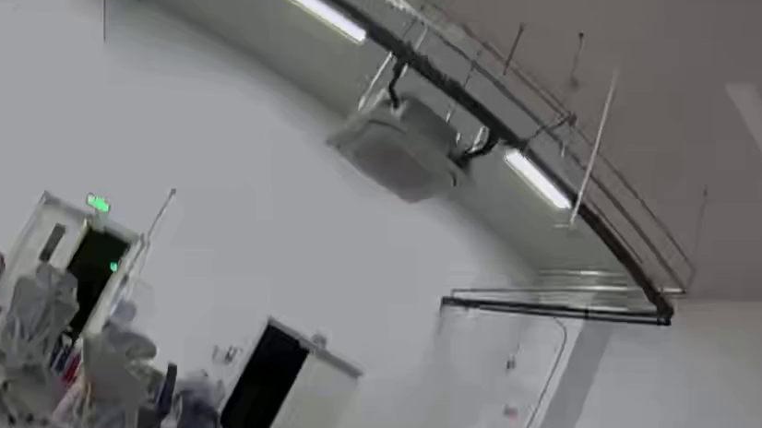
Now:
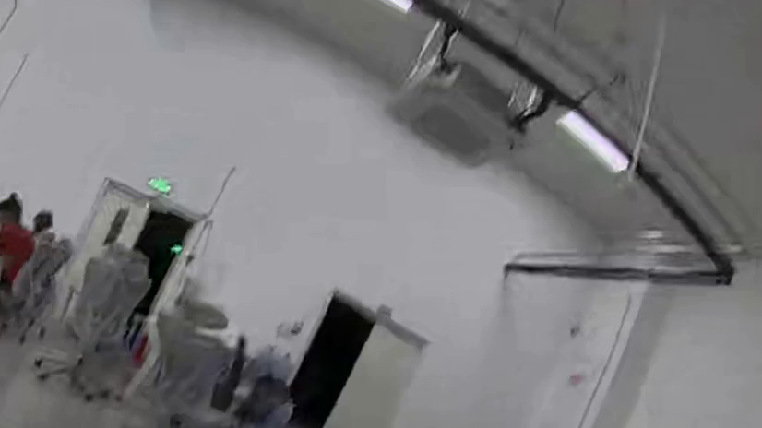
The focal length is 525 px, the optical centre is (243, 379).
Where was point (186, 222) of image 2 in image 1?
[123, 243]
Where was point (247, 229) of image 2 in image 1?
[180, 253]
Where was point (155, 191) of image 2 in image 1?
[93, 209]
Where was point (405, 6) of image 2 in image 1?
[359, 37]
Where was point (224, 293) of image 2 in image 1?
[152, 321]
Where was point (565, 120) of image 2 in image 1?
[511, 158]
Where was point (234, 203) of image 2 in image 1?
[171, 226]
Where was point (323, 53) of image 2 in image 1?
[273, 79]
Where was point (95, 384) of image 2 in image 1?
[20, 407]
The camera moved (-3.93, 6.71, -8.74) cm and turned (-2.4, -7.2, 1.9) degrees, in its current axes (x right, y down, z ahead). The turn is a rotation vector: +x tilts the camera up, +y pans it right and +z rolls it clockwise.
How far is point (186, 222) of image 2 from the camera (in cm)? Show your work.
In image 1: (123, 243)
Lens distortion: small
Corrected for the turn = (123, 243) rotated by (2.4, 7.2, -1.9) degrees = (185, 225)
Shift in y = 225 − 222 = 3 px, too small to triangulate
Estimated depth ≈ 709.5 cm
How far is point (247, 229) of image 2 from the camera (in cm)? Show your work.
In image 1: (180, 253)
Lens distortion: small
Corrected for the turn = (180, 253) rotated by (2.4, 7.2, -1.9) degrees = (241, 232)
Shift in x = 241 − 247 = -6 px, too small to triangulate
Estimated depth ≈ 718.6 cm
